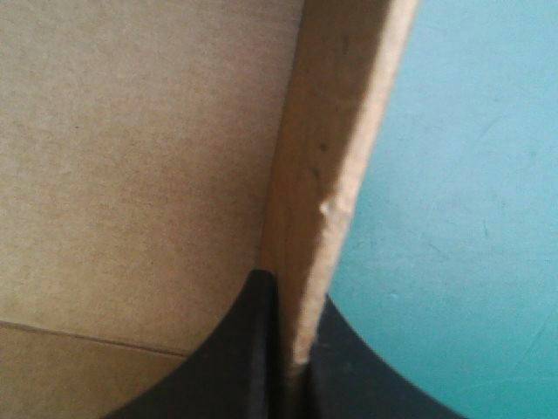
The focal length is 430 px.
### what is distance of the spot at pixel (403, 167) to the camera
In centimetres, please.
about 17.7 centimetres

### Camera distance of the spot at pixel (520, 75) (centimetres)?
about 17.0 centimetres

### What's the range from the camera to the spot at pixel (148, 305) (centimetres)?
about 18.5 centimetres

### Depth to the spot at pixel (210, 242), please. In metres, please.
about 0.181 metres

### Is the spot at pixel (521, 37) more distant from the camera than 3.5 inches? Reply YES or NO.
YES

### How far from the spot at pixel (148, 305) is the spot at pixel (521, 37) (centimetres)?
about 18.5 centimetres

